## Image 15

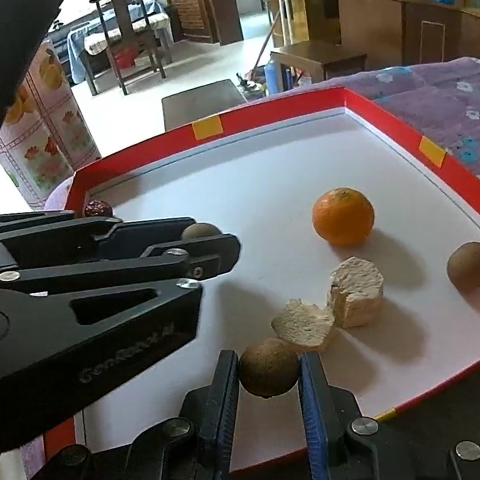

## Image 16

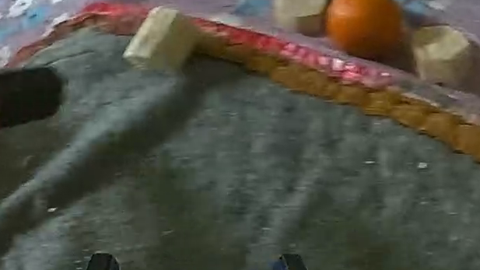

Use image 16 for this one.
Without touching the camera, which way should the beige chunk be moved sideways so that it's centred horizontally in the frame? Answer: right
